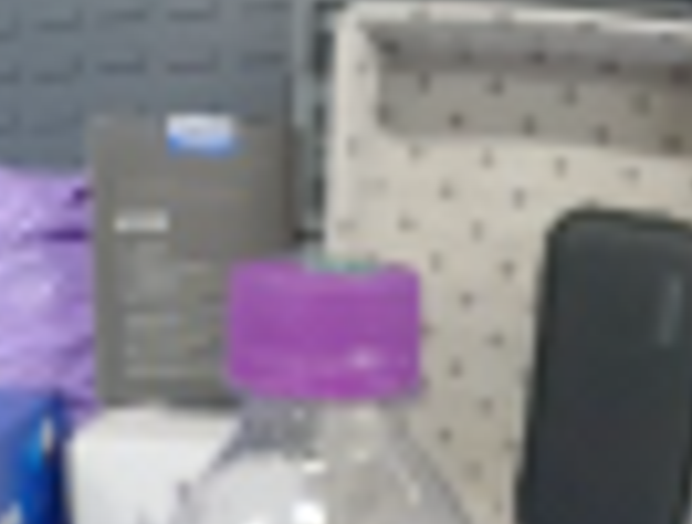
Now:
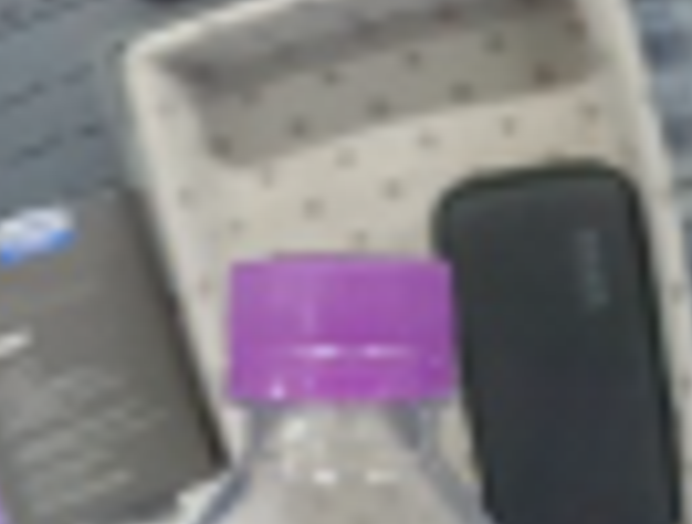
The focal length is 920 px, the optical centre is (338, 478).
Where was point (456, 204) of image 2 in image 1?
[570, 225]
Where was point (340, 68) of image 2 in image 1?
[507, 82]
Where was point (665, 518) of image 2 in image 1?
out of view
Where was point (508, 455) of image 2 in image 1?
[553, 444]
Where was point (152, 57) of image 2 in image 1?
[362, 22]
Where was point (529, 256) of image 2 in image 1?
[623, 285]
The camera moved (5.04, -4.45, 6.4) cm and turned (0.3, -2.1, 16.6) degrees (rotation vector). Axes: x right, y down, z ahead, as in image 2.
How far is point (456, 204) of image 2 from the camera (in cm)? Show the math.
Same point in image 1: (570, 225)
Lens distortion: too large to triangulate
Depth by eye ≈ 42.9 cm
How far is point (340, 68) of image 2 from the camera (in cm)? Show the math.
Same point in image 1: (507, 82)
Lens distortion: too large to triangulate
Depth by eye ≈ 48.1 cm
